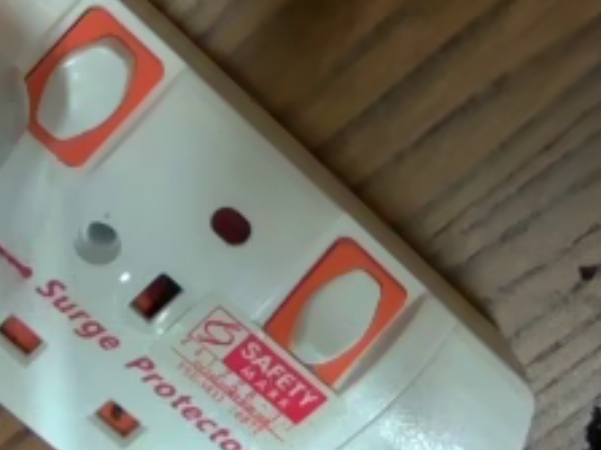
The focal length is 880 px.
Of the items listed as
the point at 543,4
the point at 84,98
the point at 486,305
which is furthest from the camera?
the point at 486,305

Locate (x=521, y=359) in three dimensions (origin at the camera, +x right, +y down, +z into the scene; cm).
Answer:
(4.1, 2.5, 17.6)

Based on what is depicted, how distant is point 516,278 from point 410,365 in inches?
1.29

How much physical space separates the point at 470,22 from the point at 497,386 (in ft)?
0.20

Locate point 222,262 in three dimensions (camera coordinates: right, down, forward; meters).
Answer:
(-0.013, 0.006, 0.138)

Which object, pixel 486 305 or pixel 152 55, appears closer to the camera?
pixel 152 55

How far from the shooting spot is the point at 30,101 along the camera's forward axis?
0.13m

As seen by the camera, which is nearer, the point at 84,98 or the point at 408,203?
the point at 84,98

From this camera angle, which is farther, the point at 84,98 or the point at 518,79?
the point at 518,79

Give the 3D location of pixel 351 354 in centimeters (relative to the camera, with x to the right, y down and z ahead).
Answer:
(0.8, 2.1, 14.6)

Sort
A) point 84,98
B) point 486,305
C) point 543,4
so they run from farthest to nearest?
point 486,305 → point 543,4 → point 84,98

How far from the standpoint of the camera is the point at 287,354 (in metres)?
0.14

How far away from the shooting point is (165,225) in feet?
0.44

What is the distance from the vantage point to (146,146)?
0.13 meters

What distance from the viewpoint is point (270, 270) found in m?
0.14

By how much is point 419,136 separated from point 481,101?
0.01 metres

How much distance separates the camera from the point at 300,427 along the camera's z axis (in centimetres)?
14.9

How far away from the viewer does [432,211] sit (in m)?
0.16

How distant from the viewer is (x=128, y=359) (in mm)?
143

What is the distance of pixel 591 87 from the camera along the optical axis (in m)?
0.16

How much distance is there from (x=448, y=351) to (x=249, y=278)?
0.04 meters

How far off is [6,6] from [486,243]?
0.10m
